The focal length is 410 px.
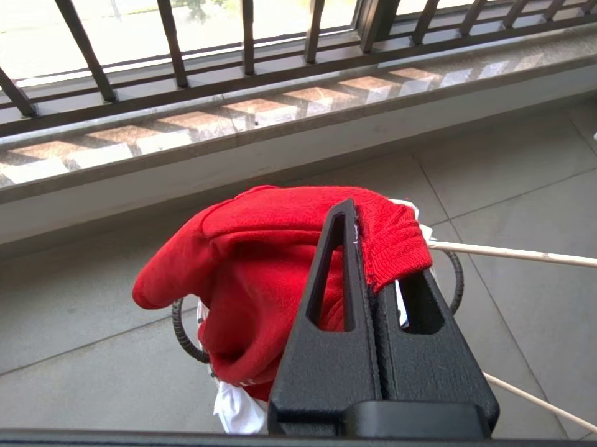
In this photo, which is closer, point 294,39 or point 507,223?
point 294,39

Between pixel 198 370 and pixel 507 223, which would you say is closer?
pixel 198 370

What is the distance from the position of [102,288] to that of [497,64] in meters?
1.136

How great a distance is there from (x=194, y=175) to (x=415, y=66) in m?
0.606

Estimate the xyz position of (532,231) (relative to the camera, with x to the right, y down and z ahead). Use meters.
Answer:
(0.676, 0.023, 1.118)

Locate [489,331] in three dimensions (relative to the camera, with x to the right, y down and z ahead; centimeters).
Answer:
(48.9, 27.8, 99.1)

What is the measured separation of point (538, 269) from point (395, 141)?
1.774ft

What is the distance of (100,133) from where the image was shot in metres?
0.823

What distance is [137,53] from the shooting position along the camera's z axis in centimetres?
77.7

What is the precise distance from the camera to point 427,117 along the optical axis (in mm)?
1086

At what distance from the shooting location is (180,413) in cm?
82.4

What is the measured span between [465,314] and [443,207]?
30.7 centimetres

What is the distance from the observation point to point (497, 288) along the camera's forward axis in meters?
1.040

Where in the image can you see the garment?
[252,248]

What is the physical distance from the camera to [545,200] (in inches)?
46.04

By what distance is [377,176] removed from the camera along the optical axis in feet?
3.797

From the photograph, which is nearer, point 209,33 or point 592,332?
point 209,33

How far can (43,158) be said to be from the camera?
2.617 ft
